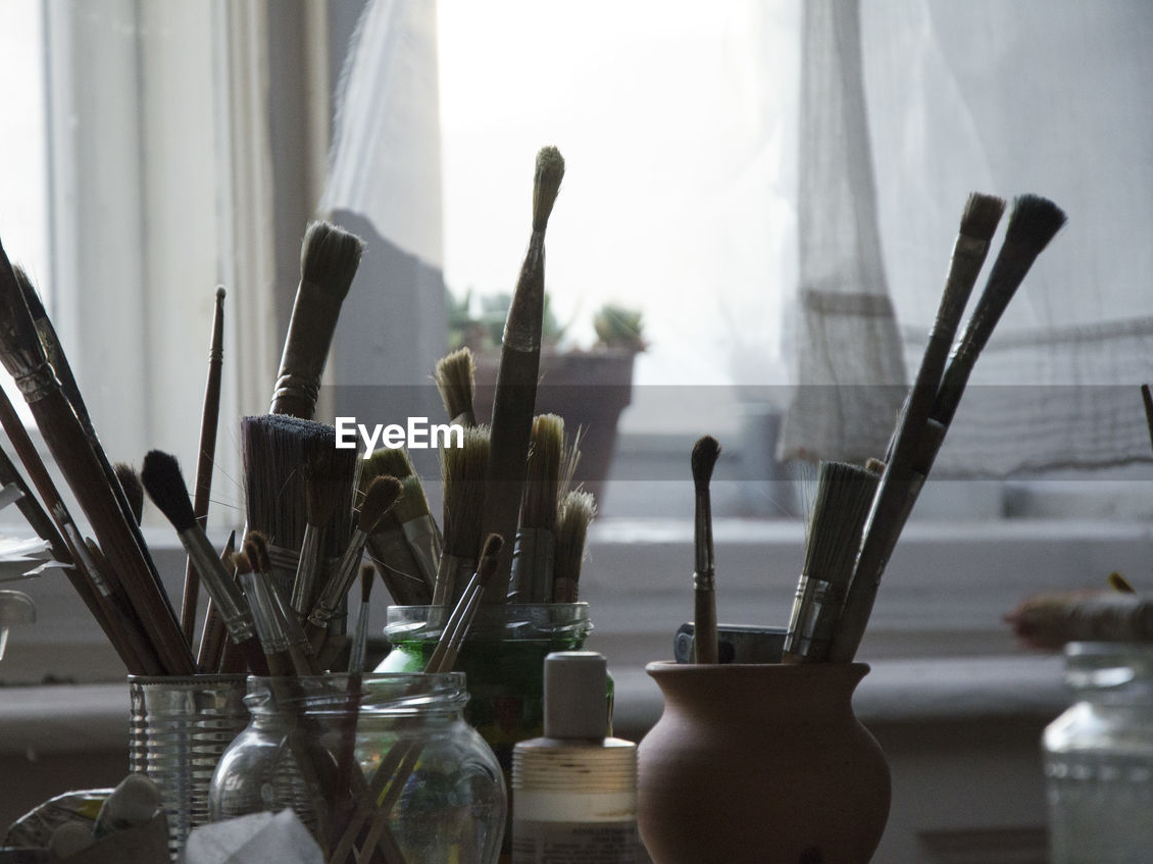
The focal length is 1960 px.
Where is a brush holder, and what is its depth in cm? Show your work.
Pixel: (183, 740)
Edge pixels: (171, 856), (190, 675)
Span in pixels = √((190 − 171)² + (856 − 675)²) = 182 px
True span ≈ 7.5 cm
Depth = focal length × true span ÷ span in pixels = 1960 × 7.5 ÷ 182 = 80.8 cm
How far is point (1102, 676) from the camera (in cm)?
72.1
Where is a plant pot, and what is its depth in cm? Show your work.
Pixel: (574, 401)
Edge pixels: (478, 357), (616, 426)
Span in pixels = √((616 − 478)² + (426 − 357)²) = 154 px
True span ≈ 9.2 cm
Depth = focal length × true span ÷ span in pixels = 1960 × 9.2 ÷ 154 = 117.1 cm
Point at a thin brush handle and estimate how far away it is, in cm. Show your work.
Pixel: (205, 459)
Edge pixels: (187, 640), (220, 287)
Span in pixels = √((220 − 187)² + (640 − 287)²) = 355 px
True span ≈ 15.8 cm
Depth = focal length × true span ÷ span in pixels = 1960 × 15.8 ÷ 355 = 87.2 cm
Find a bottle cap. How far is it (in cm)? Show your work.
Pixel: (575, 696)
Edge pixels: (574, 652), (578, 739)
Span in pixels = √((578 − 574)² + (739 − 652)²) = 87 px
True span ≈ 3.5 cm
Depth = focal length × true span ÷ span in pixels = 1960 × 3.5 ÷ 87 = 78.9 cm
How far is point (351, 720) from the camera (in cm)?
74.8
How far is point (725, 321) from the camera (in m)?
1.174
